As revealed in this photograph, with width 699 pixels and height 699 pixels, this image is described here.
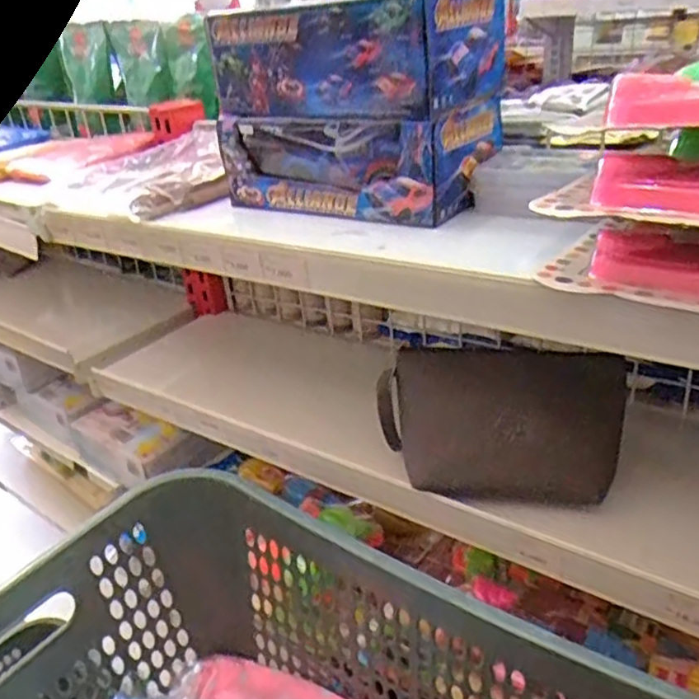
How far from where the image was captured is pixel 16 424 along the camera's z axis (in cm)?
124.1

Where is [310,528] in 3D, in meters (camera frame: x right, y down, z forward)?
(-0.036, 0.163, 0.600)

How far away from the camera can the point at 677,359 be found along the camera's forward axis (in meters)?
0.41

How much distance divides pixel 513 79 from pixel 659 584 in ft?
5.73

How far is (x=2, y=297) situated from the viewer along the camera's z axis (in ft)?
4.30

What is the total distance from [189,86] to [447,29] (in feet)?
2.09

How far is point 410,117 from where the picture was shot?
1.816 ft

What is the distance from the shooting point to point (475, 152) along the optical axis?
0.61m

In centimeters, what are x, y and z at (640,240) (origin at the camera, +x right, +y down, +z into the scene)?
(18.4, -6.9, 41.9)

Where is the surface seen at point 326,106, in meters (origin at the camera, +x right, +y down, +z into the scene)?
(-0.022, -0.226, 0.607)

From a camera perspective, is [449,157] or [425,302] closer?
[425,302]

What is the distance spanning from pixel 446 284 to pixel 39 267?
40.94 inches

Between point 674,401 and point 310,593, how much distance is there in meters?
0.42

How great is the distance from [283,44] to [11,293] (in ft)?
3.12

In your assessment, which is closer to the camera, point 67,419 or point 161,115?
point 161,115

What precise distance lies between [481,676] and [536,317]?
0.30 m

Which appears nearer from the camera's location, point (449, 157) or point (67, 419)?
point (449, 157)

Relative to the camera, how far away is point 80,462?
3.660ft

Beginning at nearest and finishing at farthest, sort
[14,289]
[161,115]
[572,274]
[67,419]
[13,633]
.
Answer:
[572,274] < [13,633] < [161,115] < [67,419] < [14,289]

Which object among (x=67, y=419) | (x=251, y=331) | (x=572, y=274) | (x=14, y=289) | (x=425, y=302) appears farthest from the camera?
(x=14, y=289)

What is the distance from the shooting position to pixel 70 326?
1.36 meters

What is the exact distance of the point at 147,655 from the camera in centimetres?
67.6

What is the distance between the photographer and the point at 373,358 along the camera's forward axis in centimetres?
84.8
